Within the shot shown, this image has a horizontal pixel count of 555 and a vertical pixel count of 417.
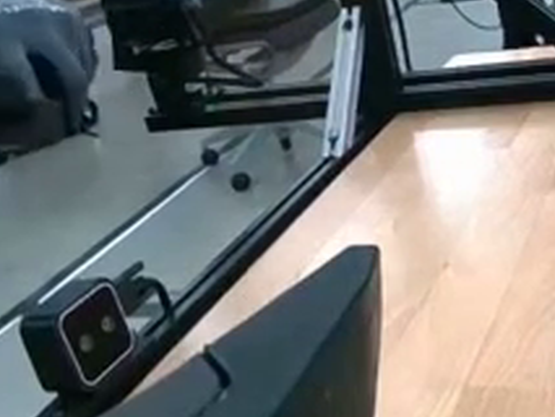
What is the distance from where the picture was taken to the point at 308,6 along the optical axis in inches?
119.10

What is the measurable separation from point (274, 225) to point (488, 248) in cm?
17.8

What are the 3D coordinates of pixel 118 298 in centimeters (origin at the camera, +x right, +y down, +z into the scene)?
(-8.4, 4.8, 50.0)

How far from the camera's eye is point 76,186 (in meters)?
3.666

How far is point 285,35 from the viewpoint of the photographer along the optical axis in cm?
299.5

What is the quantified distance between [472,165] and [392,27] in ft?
0.682

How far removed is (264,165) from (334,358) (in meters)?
3.254

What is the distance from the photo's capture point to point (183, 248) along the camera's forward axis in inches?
111.69

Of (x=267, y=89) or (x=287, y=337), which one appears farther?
(x=267, y=89)

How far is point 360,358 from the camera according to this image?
0.090 meters

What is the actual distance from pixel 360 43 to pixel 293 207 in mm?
206

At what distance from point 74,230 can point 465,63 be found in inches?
99.78

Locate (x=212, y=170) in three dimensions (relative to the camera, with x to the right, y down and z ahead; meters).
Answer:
(-0.237, -0.155, 3.458)

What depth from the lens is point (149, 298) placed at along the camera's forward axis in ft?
1.826

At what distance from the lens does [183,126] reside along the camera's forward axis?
3.145 feet

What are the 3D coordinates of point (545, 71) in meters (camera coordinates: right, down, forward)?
(0.251, -0.128, 0.758)

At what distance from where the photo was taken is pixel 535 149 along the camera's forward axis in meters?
0.647

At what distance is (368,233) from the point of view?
590mm

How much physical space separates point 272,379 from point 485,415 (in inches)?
13.10
